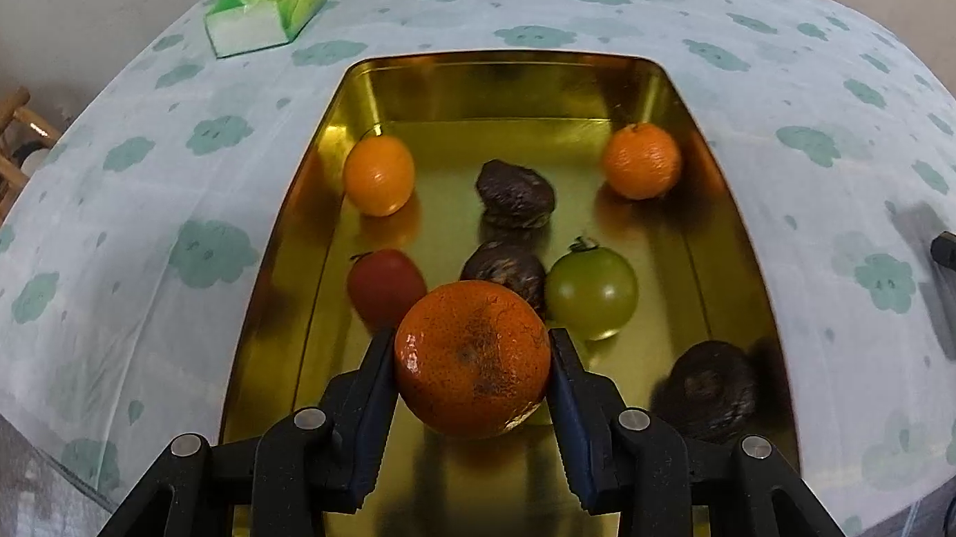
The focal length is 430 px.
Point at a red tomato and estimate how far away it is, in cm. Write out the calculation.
Position in the image: (385, 282)
Edge pixels: (354, 307), (415, 266)
Size in pixels = √((415 − 354)² + (307 − 266)²) = 73 px
True size ≈ 2.9 cm
Depth = focal length × true size / size in pixels = 430 × 2.9 / 73 = 17.1 cm
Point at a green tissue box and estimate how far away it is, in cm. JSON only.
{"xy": [262, 11], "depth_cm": 32.2}
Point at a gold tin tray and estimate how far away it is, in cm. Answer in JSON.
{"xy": [481, 522], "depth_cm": 12.3}
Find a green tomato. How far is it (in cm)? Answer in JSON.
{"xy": [592, 282], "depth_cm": 14.7}
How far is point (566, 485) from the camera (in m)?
0.129
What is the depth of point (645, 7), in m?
0.368
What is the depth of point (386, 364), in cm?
9.7
